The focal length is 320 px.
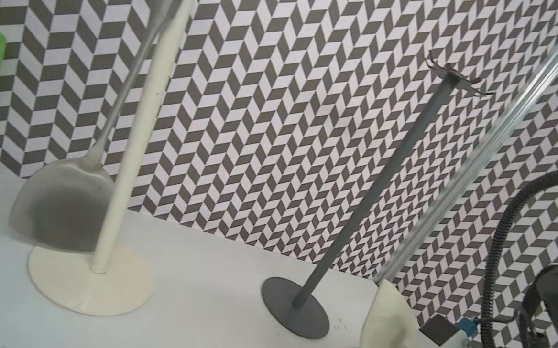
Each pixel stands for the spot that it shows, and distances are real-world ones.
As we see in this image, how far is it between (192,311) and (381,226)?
58.6cm

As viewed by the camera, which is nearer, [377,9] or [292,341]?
[292,341]

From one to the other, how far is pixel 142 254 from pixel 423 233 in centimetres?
72.6

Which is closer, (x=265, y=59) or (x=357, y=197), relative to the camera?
(x=265, y=59)

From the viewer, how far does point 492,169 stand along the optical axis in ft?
2.74

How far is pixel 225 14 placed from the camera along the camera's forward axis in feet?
1.65

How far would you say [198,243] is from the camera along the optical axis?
0.57m

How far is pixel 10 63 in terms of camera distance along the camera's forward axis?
1.376 feet

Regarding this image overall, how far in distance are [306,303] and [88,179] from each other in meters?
0.43

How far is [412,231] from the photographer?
89.8 cm

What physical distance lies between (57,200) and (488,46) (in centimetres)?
80.5

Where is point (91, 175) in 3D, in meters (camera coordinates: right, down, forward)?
(-0.210, 0.003, 0.348)

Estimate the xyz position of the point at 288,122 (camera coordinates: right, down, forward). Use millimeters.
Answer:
(16, -84, 615)

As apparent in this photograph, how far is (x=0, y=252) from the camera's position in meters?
0.33

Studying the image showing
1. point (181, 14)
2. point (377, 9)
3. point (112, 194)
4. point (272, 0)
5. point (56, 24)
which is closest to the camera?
point (181, 14)

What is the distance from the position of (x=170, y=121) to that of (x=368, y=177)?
0.45m

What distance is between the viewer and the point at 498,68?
29.82 inches

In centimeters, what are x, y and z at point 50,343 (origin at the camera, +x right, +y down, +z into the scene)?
(-22.3, 15.4, 27.7)

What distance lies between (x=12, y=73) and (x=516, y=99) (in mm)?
984

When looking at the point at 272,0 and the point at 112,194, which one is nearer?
the point at 112,194

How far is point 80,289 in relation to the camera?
342 millimetres

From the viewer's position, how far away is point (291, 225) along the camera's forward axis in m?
0.72

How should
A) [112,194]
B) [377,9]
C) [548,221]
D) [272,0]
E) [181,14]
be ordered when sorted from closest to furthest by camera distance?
[181,14], [112,194], [272,0], [377,9], [548,221]
